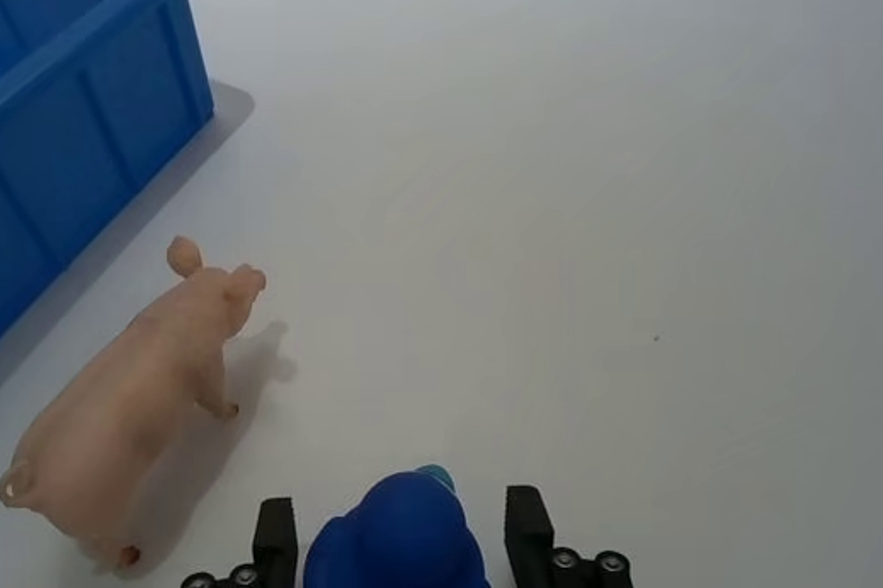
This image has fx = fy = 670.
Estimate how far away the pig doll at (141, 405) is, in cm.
17.9
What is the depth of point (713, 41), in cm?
32.7
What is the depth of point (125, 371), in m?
0.170
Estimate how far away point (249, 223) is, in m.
0.268
